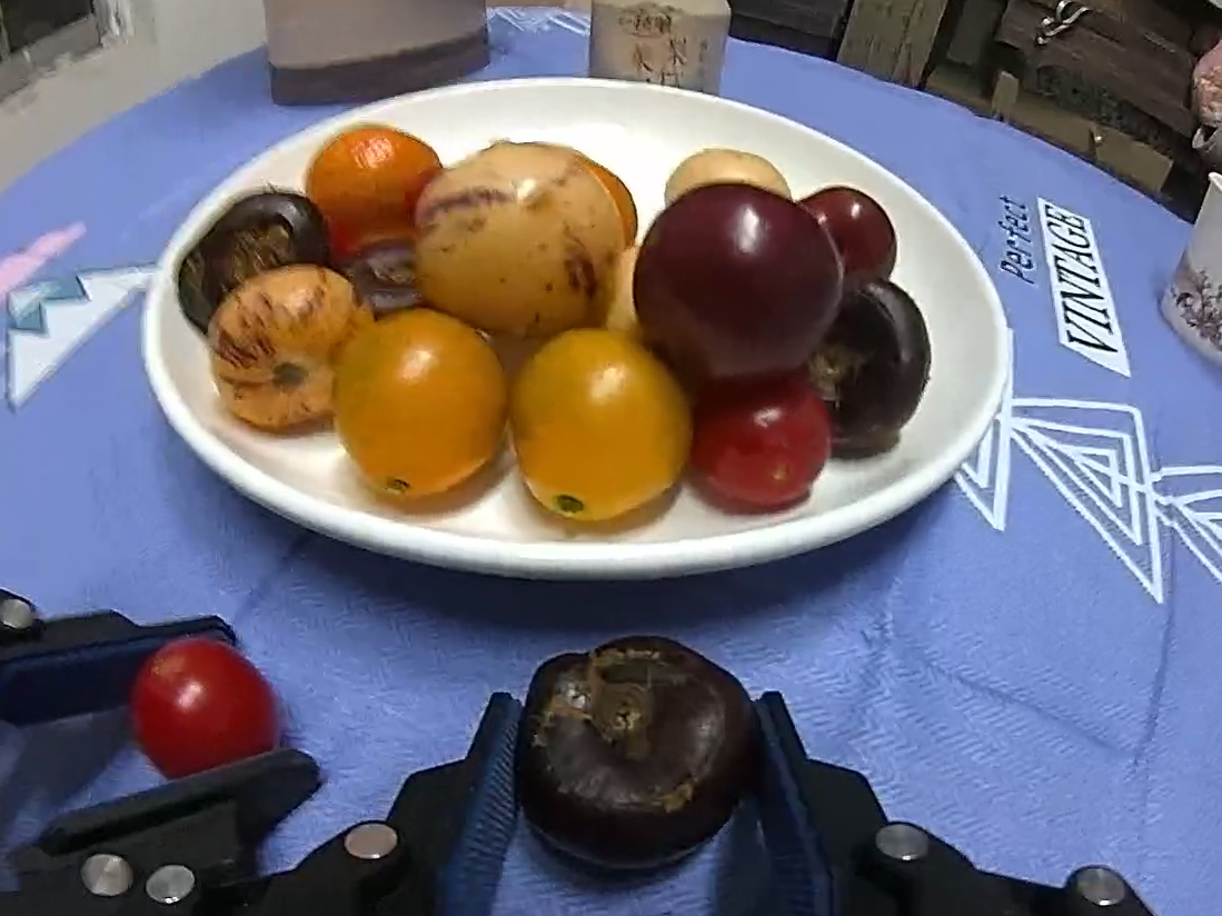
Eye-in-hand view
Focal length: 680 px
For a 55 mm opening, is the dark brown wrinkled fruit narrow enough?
Yes.
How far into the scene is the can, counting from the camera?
233 mm.
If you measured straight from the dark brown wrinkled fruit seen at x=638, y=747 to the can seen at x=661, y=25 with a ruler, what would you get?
287 mm.
